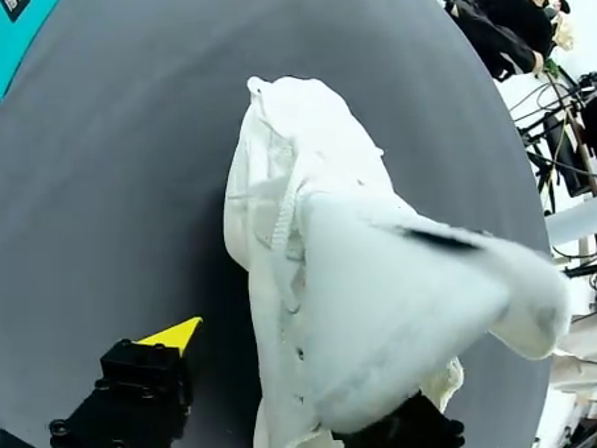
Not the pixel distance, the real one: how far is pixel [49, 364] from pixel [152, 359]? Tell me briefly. The estimated distance from pixel [152, 359] to pixel [49, 364] is 14.7 centimeters.
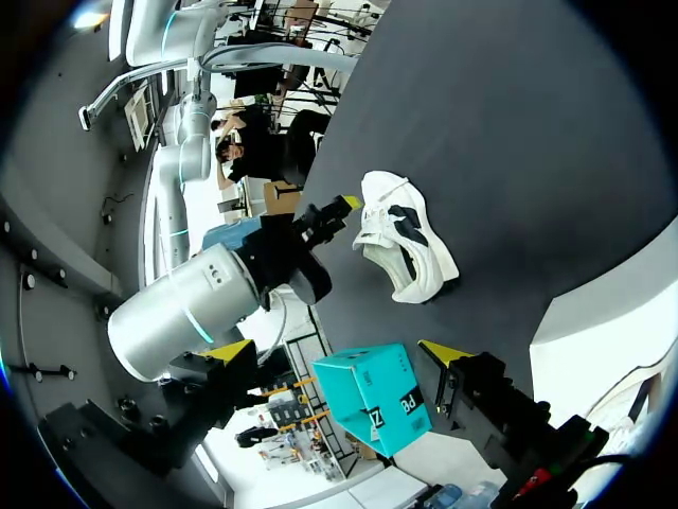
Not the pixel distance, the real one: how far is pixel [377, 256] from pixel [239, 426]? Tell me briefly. The estimated distance from pixel [239, 426] to pixel [377, 256] is 346.9 centimeters.
